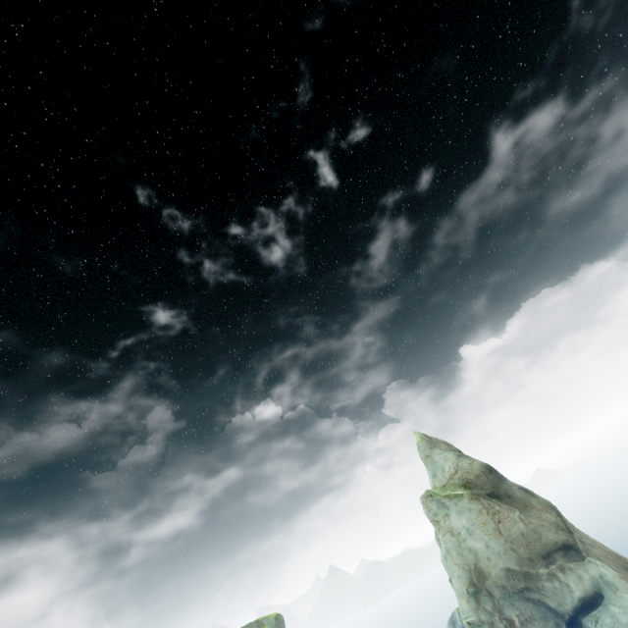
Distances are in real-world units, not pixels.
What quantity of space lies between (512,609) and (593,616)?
5660 mm

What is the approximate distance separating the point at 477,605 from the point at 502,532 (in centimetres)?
661

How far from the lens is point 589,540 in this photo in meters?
28.6

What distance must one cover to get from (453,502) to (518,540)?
5.96 m

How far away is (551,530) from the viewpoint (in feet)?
95.5

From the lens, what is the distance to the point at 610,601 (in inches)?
968

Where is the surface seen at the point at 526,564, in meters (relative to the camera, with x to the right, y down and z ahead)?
(18.87, 22.27, 27.89)

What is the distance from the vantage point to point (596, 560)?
2634 cm

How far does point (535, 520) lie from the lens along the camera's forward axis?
2967 cm

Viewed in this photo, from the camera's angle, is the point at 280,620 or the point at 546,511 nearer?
the point at 546,511

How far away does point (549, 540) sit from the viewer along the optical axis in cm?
2848

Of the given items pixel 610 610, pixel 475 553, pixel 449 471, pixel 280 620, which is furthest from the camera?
pixel 280 620

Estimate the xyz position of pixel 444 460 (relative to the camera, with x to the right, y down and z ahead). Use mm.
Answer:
(15436, 17286, 37000)

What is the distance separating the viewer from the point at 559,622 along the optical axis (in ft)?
84.4

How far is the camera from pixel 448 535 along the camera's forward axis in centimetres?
3209

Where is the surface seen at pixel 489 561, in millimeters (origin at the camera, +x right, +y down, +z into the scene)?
(16220, 22944, 29078)

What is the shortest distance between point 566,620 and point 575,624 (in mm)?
656

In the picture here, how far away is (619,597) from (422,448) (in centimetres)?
1900

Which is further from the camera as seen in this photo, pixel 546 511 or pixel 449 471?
pixel 449 471

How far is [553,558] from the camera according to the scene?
27.7 metres

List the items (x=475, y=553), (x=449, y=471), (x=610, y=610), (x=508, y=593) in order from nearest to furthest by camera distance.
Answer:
(x=610, y=610)
(x=508, y=593)
(x=475, y=553)
(x=449, y=471)

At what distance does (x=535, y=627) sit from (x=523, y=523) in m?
7.34

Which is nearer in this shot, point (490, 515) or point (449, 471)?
point (490, 515)
